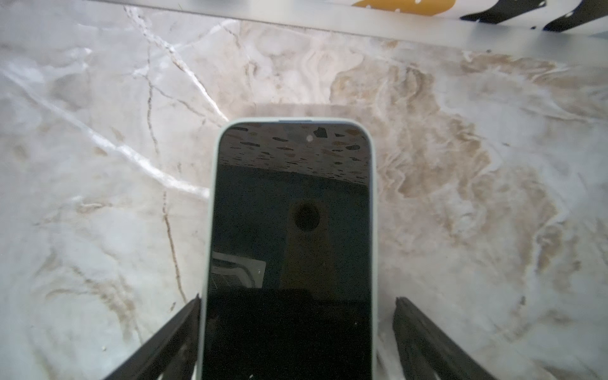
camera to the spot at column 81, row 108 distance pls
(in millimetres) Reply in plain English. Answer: I'd estimate 119mm.
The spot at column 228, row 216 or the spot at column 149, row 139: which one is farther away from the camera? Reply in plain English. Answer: The spot at column 149, row 139 is further away.
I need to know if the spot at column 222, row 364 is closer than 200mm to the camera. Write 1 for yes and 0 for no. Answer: 1
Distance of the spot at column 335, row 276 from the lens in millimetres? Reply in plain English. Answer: 91mm, roughly.
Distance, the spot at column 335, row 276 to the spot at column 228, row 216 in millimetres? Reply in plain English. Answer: The distance is about 53mm.
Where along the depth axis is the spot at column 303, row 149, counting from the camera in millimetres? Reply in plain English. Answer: I'd estimate 97mm.
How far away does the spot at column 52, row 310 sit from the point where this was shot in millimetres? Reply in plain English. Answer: Looks like 103mm.
